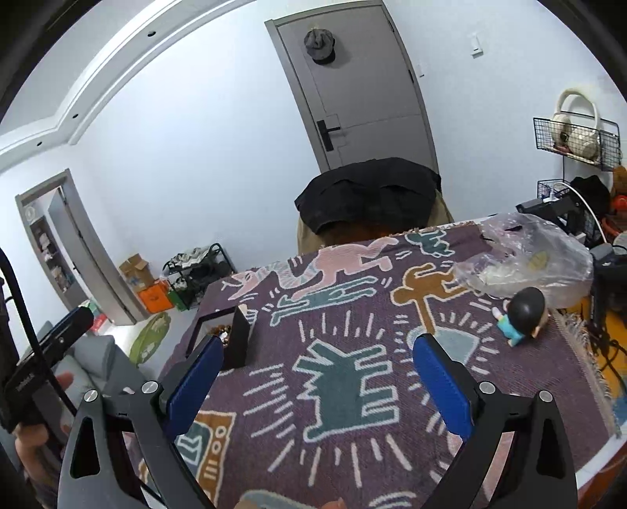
- distance camera to the box near (234, 337): 41.3 cm
- pixel (384, 405) distance from viewpoint: 27.2 cm
- depth to pixel (152, 241): 203.6 cm
- greater camera distance (pixel (501, 341), pixel (404, 76)): Pixel (404, 76)
- pixel (404, 76) distance from the box near (234, 337): 187.6 cm
- farther object (pixel (481, 161) | pixel (140, 269)): Pixel (140, 269)
- sensor-to-pixel (137, 290) distance: 220.7 cm
